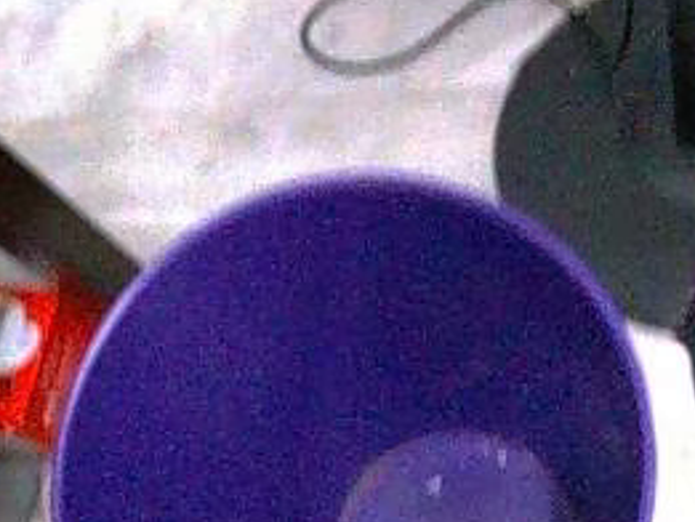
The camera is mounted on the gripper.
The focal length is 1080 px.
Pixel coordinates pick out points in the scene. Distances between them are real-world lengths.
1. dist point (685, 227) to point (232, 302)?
14.0 inches
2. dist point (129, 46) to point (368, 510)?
19.6 inches
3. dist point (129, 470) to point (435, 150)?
16.5 inches
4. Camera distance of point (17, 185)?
23.8 inches
